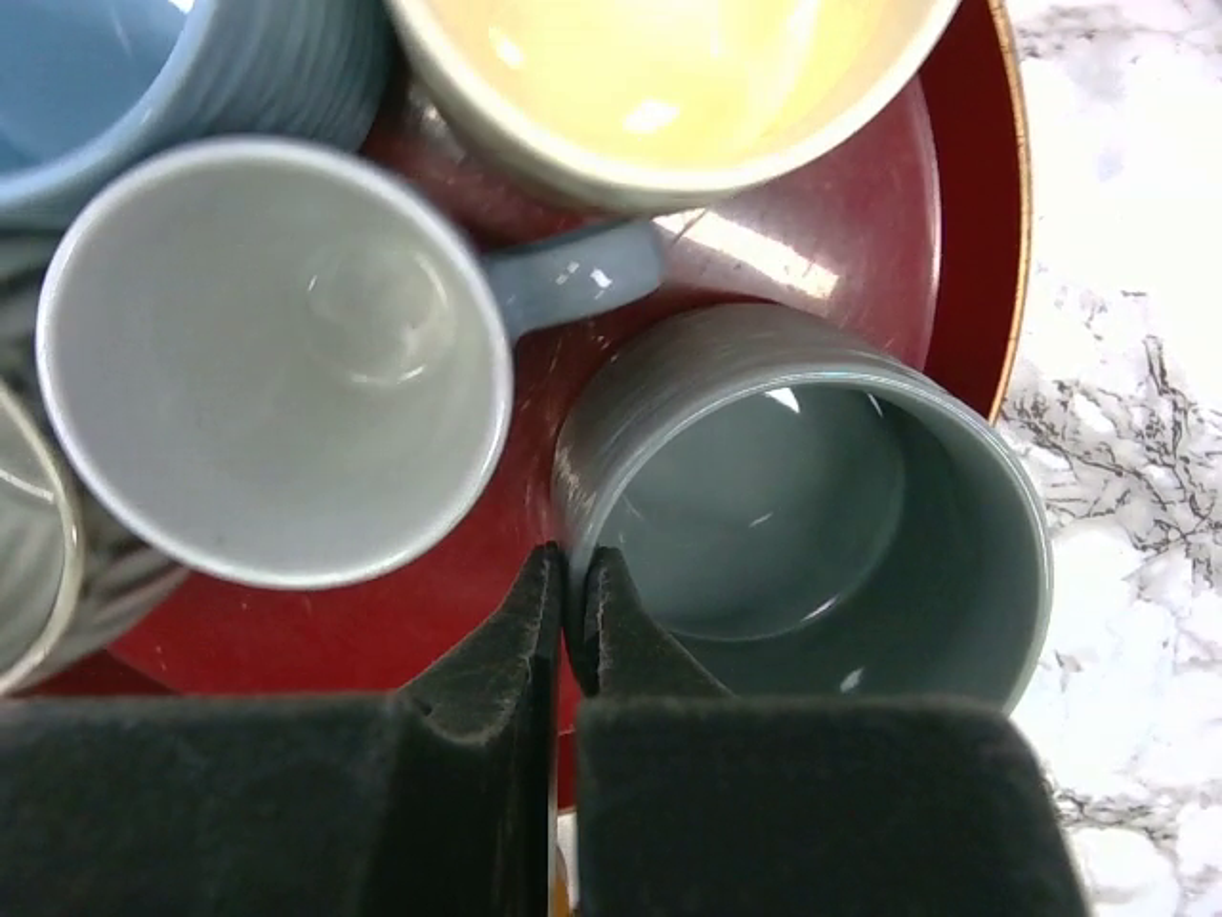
Query: Which way should the camera pan to push the pale grey cup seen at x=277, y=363 out of the frame as quickly as possible: right or left?
Result: right
Query: Suppose the pale grey cup and a cup placed at the exact middle of the image trade positions. Which way does the cup travel, left or right?
Result: left
